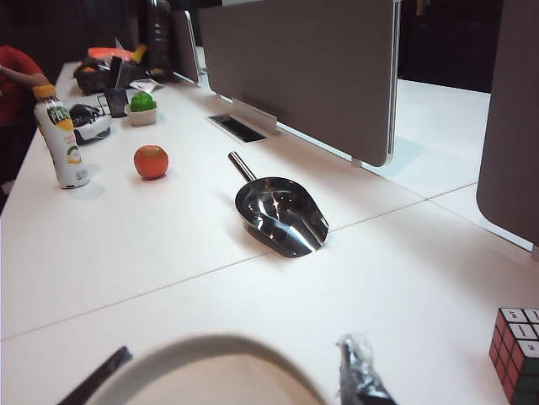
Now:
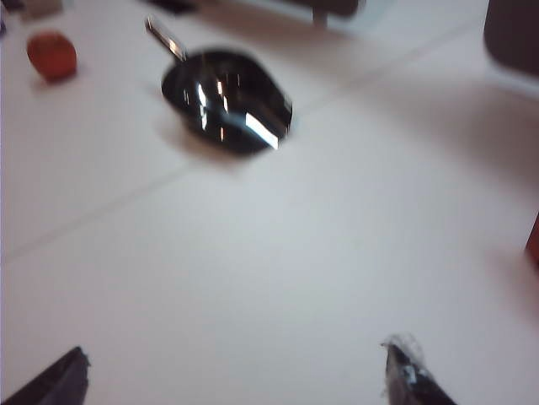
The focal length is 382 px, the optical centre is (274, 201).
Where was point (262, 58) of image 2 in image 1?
[310, 186]
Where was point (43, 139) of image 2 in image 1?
[138, 223]
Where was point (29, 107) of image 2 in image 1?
[128, 197]
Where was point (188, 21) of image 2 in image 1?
[255, 148]
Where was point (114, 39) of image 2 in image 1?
[195, 153]
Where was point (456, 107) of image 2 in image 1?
[455, 244]
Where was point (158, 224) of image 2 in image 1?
[220, 297]
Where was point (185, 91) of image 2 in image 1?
[251, 203]
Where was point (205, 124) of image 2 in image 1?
[259, 229]
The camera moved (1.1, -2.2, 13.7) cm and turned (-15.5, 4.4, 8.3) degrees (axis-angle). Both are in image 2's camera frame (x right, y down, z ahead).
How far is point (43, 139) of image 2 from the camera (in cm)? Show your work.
In image 1: (138, 223)
Lens distortion: small
Without the rotation = (138, 223) rotated by (15.5, -4.4, -8.3) degrees = (99, 141)
Shift in x = 99 - 43 = 56 px
Pixels from centre = 99 - 274 = -175 px
Depth = (focal length * move right - pixels from centre * move ahead) / shift = (382 * 1.1 - (-175) * 13.7) / 56 = (420.2 - (-2397.5)) / 56 = 2817.7 / 56 = 50.3 cm
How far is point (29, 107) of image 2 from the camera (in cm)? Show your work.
In image 1: (128, 197)
Lens distortion: small
Without the rotation = (128, 197) rotated by (15.5, -4.4, -8.3) degrees = (81, 114)
Shift in x = 81 - 29 = 52 px
Pixels from centre = 81 - 274 = -193 px
Depth = (focal length * move right - pixels from centre * move ahead) / shift = (382 * 1.1 - (-193) * 13.7) / 52 = (420.2 - (-2644.1)) / 52 = 3064.3 / 52 = 58.9 cm
